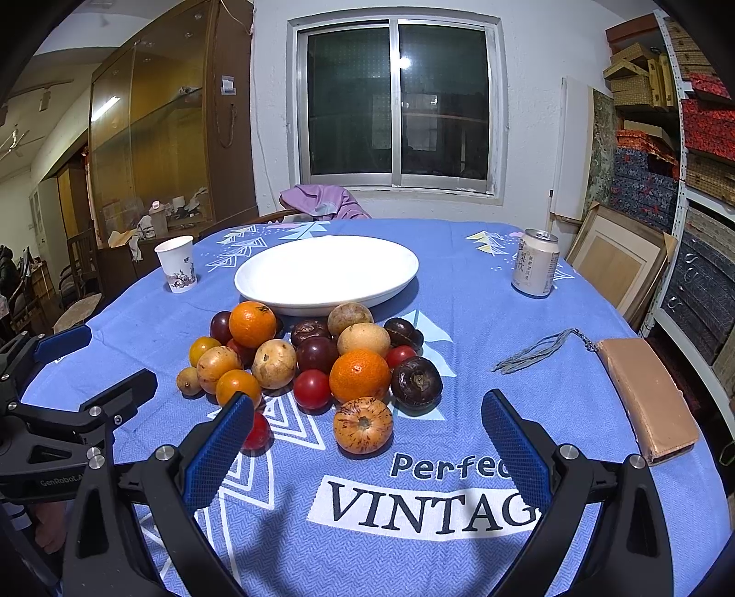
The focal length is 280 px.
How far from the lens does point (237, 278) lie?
0.354m

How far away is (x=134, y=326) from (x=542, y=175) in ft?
5.686

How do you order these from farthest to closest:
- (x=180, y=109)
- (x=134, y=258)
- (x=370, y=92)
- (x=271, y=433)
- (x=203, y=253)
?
(x=370, y=92), (x=134, y=258), (x=180, y=109), (x=203, y=253), (x=271, y=433)

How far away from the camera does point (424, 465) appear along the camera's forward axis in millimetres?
172

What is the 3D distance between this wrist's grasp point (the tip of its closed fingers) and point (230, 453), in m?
0.070

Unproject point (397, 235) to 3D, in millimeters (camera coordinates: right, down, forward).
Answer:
(61, -167, 592)

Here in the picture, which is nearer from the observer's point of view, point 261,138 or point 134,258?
point 134,258

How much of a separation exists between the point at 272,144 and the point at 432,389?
1.614 meters

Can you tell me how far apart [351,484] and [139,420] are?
20.5cm

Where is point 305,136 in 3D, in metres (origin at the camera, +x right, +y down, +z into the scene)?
(-0.377, -1.045, 1.403)

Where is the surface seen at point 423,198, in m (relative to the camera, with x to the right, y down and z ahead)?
(0.287, -0.609, 1.397)

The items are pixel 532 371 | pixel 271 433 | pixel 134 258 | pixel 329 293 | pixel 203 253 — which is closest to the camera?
pixel 271 433

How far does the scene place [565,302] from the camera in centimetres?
35.2

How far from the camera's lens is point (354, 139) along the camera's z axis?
1.406 meters

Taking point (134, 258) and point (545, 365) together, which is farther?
point (134, 258)

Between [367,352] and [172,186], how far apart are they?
1723mm

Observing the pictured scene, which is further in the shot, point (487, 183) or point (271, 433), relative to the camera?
point (487, 183)

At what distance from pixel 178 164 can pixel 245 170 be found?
0.400 metres

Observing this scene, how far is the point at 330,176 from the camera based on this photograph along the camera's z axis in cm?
153.4

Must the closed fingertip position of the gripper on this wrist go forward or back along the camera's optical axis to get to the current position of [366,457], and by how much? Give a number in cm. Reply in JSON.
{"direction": "forward", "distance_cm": 5.0}

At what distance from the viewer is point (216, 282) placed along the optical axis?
0.435 m

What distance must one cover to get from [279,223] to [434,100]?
1.204m

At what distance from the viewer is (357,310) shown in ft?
0.873

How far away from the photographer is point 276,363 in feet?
0.737

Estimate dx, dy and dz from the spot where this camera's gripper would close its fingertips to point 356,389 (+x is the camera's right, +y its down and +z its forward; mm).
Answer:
(-10, 17, 67)

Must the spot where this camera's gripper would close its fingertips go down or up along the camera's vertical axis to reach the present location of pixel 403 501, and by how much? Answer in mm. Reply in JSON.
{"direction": "down", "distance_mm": 81}

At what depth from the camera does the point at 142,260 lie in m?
1.134
